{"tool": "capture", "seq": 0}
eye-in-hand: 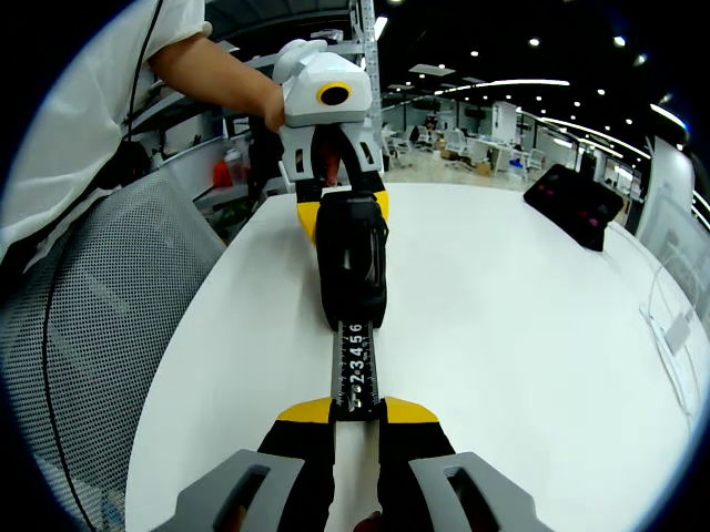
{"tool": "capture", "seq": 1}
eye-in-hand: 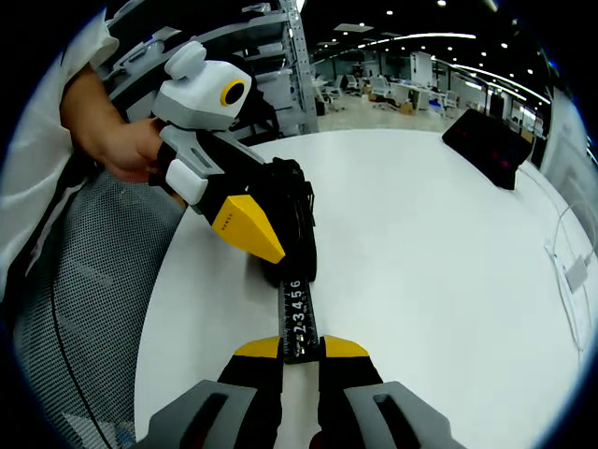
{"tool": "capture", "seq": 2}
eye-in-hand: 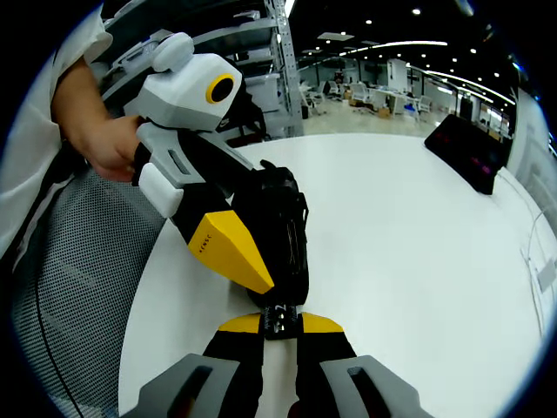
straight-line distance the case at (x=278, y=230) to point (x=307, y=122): 3.300 m
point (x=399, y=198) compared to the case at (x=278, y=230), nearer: The case at (x=278, y=230)
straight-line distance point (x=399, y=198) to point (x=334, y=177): 0.097 m
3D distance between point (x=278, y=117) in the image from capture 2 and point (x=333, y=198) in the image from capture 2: 0.867 m
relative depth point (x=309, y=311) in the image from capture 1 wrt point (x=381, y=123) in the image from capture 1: -2.275 m
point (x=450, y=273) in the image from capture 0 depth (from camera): 0.211 m
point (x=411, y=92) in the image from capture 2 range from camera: 2.893 m
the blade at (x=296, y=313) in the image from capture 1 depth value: 0.125 m
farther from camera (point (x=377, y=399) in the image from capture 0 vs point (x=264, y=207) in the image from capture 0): Point (x=264, y=207) in the image from capture 0
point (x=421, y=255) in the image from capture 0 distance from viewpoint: 0.234 m
